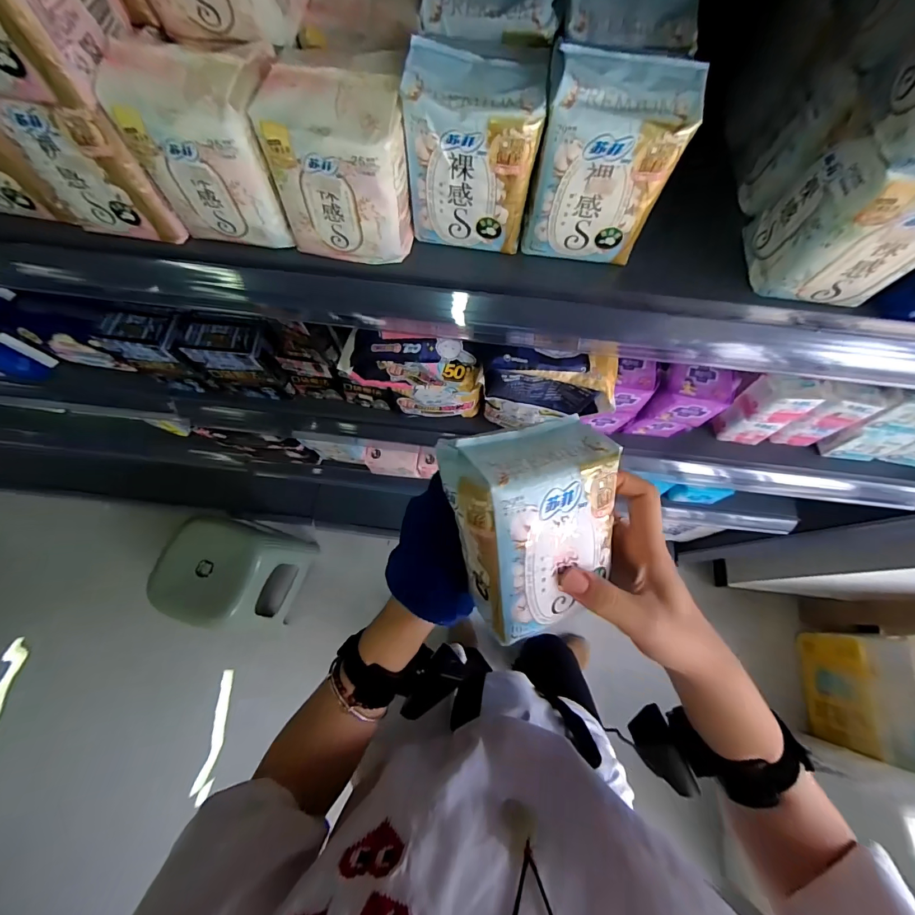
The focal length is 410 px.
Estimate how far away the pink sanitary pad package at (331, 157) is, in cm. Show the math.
Edges: (331, 51), (331, 259)
Actual size ≈ 16.3 cm
Apparent size = 259 - 51 = 208 px
Distance from the camera = focal length · actual size / apparent size = 410 · 16.3 / 208 = 32.1 cm
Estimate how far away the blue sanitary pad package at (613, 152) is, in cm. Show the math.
Edges: (633, 52), (598, 262)
Actual size ≈ 16.4 cm
Apparent size = √((633 - 598)² + (262 - 52)²) = 213 px
Distance from the camera = focal length · actual size / apparent size = 410 · 16.4 / 213 = 31.6 cm
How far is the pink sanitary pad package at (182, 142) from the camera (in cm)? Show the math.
Edges: (196, 46), (196, 238)
Actual size ≈ 15.4 cm
Apparent size = 238 - 46 = 192 px
Distance from the camera = focal length · actual size / apparent size = 410 · 15.4 / 192 = 32.9 cm
